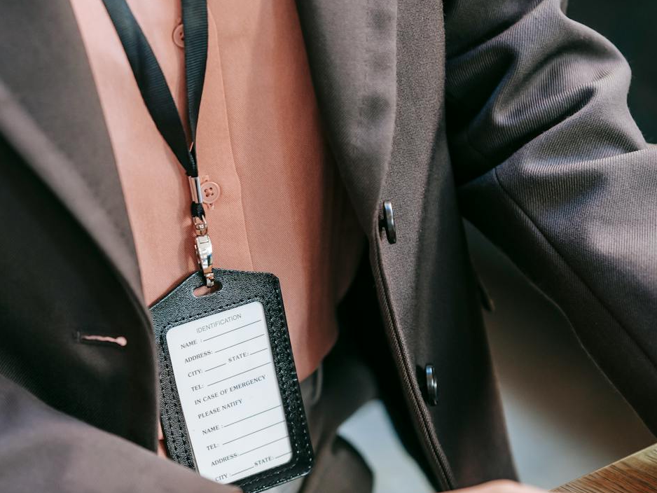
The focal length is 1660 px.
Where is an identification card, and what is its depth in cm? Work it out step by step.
Location: (232, 383)
Opposite edges: (199, 272), (256, 490)
Size in the image = √((256 − 199)² + (490 − 272)²) = 225 px
Physical size ≈ 11.0 cm
Depth = focal length × physical size / size in the image = 1660 × 11.0 / 225 = 81.2 cm
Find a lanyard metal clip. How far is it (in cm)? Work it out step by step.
Location: (200, 232)
Opposite edges: (192, 177), (209, 285)
Size in the image = √((209 − 192)² + (285 − 177)²) = 109 px
Physical size ≈ 5.2 cm
Depth = focal length × physical size / size in the image = 1660 × 5.2 / 109 = 79.2 cm
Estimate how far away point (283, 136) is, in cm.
81.2
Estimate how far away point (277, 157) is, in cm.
81.3
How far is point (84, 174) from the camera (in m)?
0.707
